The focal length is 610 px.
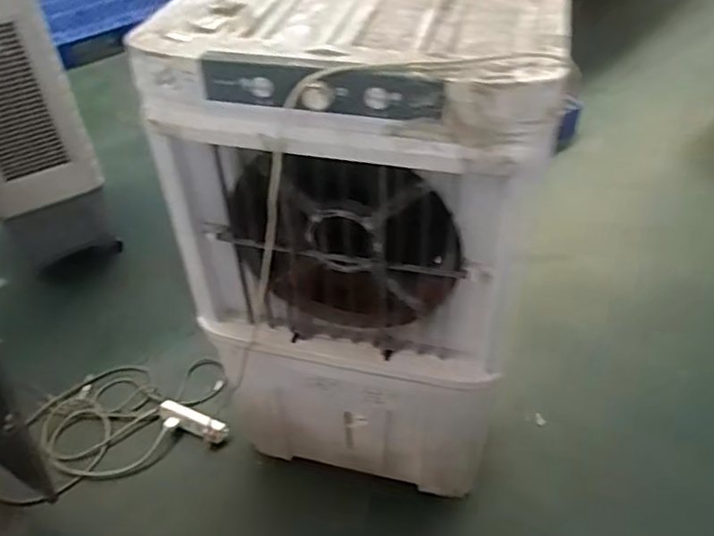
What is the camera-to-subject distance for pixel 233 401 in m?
1.771

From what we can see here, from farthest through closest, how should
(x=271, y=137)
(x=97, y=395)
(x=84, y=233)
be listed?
(x=84, y=233) > (x=97, y=395) > (x=271, y=137)

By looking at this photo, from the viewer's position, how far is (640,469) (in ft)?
5.921

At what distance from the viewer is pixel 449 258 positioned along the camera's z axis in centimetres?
110.0

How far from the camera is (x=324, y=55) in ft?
2.974

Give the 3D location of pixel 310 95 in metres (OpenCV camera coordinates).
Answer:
(-0.068, -0.253, 0.880)

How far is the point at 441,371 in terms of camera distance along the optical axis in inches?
50.68

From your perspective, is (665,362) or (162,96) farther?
(665,362)

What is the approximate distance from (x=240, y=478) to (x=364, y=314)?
0.817 metres

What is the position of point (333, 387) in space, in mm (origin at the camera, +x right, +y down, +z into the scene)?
(-56, 278, 1435)

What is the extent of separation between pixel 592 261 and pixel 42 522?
180.4 centimetres

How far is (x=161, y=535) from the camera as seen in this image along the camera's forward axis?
171.8cm

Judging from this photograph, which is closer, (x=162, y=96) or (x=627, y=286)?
(x=162, y=96)

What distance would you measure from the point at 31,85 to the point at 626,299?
2.024m

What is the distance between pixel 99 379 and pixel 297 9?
1.434 meters

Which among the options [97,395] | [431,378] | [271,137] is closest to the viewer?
[271,137]

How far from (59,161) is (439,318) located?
1.521m

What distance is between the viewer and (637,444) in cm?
183.2

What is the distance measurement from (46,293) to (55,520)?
98.3 cm

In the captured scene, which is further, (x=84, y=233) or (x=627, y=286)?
(x=84, y=233)

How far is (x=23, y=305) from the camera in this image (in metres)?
2.309

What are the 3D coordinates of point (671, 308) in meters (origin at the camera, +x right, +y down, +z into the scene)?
(0.944, 0.119, 1.823)

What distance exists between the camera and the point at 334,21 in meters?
1.020
